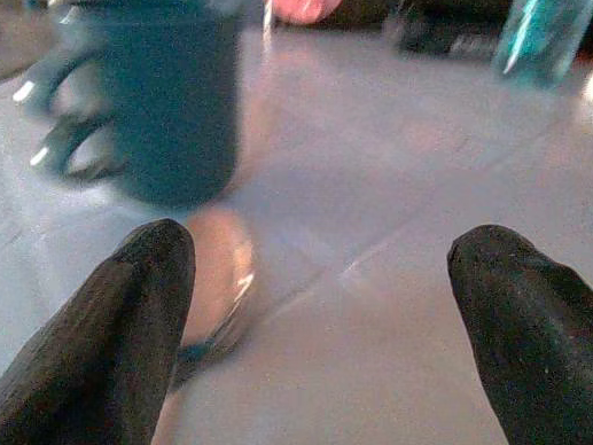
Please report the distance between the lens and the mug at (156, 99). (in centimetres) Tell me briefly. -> The mug at (156, 99) has a depth from the camera of 18.9cm.
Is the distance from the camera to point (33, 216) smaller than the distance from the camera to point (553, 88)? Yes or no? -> Yes.
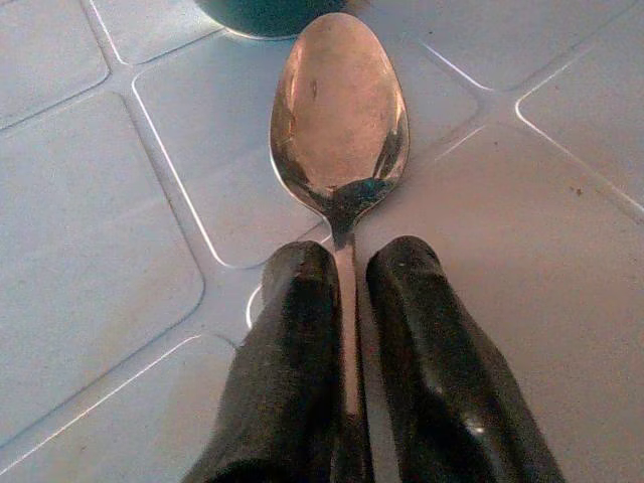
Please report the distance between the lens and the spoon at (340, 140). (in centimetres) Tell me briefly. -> The spoon at (340, 140) has a depth from the camera of 12.4cm.
